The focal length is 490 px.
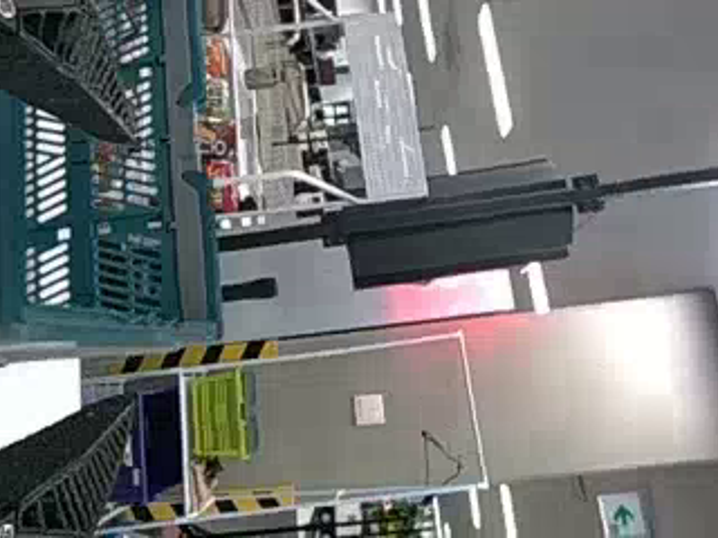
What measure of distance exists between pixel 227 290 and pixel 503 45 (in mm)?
3888

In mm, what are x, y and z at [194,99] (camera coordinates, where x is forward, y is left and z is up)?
(516, 179, 184)

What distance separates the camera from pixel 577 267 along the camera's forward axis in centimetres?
341.1

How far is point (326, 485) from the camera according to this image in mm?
2080

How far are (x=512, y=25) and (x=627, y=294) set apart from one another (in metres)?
2.66

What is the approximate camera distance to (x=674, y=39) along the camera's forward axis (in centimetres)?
236.5

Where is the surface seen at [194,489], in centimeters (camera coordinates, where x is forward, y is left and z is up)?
(178.0, 61.7, -82.6)

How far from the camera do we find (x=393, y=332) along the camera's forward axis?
2213mm

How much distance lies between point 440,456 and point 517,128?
315.3cm

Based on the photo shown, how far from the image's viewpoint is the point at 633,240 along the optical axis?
9.054ft

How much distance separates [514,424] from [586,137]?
2.02 metres

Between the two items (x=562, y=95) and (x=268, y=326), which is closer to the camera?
(x=268, y=326)

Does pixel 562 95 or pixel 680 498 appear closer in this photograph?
pixel 680 498

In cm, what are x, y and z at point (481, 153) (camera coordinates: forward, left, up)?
(527.8, -129.6, 123.5)

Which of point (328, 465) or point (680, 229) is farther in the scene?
point (680, 229)

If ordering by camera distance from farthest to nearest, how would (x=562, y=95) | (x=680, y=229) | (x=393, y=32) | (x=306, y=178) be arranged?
(x=562, y=95)
(x=680, y=229)
(x=393, y=32)
(x=306, y=178)

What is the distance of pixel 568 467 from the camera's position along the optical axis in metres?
2.07

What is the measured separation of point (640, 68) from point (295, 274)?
2106mm

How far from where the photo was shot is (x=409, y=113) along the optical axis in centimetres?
159.9

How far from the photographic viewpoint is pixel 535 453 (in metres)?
2.08

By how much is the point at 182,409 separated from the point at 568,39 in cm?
332.2

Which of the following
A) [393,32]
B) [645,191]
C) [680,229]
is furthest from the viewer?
[680,229]

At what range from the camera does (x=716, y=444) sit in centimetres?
206.2
